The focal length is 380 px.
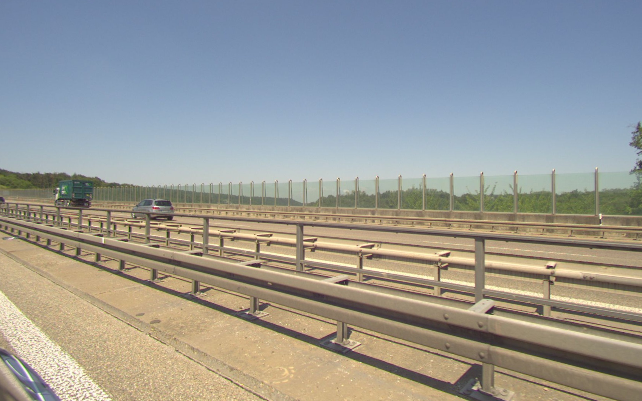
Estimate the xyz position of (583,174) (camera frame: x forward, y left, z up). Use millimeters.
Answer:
(19962, -14128, 1344)

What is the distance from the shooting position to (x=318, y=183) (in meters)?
33.0

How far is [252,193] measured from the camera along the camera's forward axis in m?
40.0

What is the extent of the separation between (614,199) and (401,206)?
41.3ft

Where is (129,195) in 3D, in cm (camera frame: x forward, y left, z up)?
(6164, 3089, 84)

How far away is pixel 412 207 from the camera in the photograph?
3237cm

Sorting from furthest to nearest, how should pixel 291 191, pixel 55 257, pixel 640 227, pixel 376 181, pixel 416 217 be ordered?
pixel 291 191
pixel 376 181
pixel 416 217
pixel 640 227
pixel 55 257

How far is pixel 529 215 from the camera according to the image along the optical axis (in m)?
21.6

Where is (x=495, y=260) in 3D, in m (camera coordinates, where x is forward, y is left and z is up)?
(10.15, -4.72, -1.58)

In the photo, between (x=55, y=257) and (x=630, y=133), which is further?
(x=630, y=133)

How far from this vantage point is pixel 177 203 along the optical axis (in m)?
26.0

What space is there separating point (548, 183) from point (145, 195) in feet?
176

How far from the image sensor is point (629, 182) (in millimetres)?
18601

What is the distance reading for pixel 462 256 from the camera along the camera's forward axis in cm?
1081

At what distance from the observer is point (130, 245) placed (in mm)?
11279

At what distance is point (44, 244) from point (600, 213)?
23948 mm

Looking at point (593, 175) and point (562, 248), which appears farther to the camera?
point (593, 175)

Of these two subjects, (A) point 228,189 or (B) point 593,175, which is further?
(A) point 228,189

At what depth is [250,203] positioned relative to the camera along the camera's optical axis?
3992cm

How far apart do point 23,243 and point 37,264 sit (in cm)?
467

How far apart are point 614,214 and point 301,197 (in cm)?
2294

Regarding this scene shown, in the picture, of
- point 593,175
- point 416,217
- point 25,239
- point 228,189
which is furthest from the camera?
point 228,189

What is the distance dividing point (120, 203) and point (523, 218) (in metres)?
62.5
